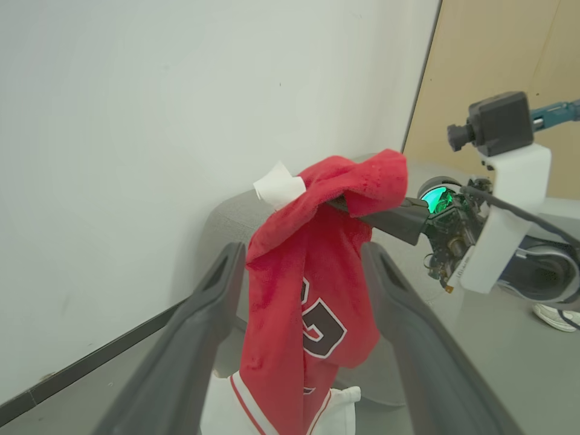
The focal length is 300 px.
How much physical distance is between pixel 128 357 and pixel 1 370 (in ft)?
0.77

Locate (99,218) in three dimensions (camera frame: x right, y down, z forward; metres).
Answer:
(-0.338, 0.002, 0.549)

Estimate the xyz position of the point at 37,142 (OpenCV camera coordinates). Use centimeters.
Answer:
(-36.2, -10.8, 43.5)

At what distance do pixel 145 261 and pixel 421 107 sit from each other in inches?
64.88

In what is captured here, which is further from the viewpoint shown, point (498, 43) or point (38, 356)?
point (498, 43)

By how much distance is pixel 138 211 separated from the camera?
1.982ft

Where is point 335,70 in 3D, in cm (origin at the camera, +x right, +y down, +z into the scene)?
(14.9, -48.5, 96.2)

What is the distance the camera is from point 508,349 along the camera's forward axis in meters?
0.85

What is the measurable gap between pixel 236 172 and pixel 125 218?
283 mm

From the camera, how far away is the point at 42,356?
55.2 centimetres

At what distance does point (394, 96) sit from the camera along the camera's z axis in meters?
1.45

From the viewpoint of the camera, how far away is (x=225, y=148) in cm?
71.6

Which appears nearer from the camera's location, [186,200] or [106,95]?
[106,95]

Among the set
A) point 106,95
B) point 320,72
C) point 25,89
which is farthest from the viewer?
point 320,72

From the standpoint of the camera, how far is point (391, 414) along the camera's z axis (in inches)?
19.96

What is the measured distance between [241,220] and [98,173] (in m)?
0.27

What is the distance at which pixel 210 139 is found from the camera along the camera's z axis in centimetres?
67.3

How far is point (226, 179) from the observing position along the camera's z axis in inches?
29.75

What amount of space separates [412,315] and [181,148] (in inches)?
24.88

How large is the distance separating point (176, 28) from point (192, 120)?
0.17 m

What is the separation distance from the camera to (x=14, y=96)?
0.40m

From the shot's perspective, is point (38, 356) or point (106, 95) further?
point (38, 356)

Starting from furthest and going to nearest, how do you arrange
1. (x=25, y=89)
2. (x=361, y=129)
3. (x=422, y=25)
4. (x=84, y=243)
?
1. (x=422, y=25)
2. (x=361, y=129)
3. (x=84, y=243)
4. (x=25, y=89)
